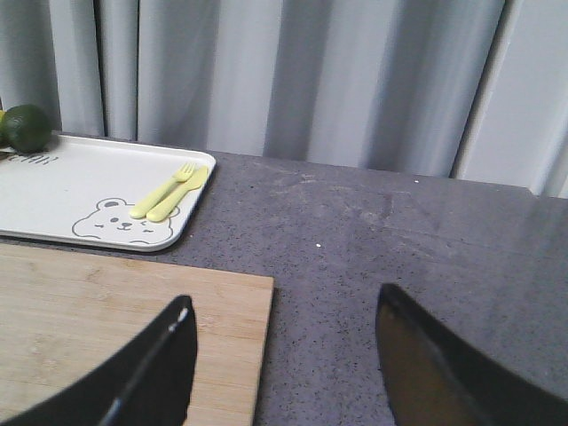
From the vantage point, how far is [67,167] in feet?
2.086

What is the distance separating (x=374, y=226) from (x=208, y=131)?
36.1 centimetres

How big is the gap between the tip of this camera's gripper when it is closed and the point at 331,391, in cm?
26.7

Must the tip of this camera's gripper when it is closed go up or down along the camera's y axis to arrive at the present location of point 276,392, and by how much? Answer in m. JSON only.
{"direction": "down", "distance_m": 0.118}

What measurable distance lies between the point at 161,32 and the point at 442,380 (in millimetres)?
705

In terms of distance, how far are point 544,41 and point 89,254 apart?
65.9cm

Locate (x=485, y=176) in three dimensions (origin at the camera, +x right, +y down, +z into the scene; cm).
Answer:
(34.0, -4.4, 73.2)

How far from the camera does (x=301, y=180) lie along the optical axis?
0.682 meters

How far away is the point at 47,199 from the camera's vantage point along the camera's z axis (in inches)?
21.95

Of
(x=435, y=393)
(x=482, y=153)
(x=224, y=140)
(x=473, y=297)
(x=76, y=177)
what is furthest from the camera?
(x=224, y=140)

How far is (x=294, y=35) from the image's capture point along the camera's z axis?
2.214 feet

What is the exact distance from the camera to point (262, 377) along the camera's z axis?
357 millimetres

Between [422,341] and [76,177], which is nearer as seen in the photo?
[422,341]

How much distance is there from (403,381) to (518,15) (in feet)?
2.204

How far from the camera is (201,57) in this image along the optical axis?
725 mm

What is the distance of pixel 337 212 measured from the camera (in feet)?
1.992

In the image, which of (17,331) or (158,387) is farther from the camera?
(17,331)

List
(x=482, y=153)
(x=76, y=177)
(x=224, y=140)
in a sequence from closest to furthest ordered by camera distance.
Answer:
(x=76, y=177) < (x=482, y=153) < (x=224, y=140)

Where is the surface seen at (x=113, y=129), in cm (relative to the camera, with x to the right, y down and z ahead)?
(-29.2, -12.8, 76.2)

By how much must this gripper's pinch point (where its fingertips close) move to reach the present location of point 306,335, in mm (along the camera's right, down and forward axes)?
(20, 89, 286)

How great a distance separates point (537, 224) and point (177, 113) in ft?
1.942

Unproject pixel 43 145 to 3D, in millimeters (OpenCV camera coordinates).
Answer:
(-362, -87, 673)

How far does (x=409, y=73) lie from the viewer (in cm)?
69.2

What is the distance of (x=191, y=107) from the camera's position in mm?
765

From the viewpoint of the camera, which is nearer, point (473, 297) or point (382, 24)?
point (473, 297)

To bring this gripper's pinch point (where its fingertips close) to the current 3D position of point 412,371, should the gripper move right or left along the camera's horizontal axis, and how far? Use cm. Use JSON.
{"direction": "right", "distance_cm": 2.3}

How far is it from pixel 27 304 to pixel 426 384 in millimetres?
394
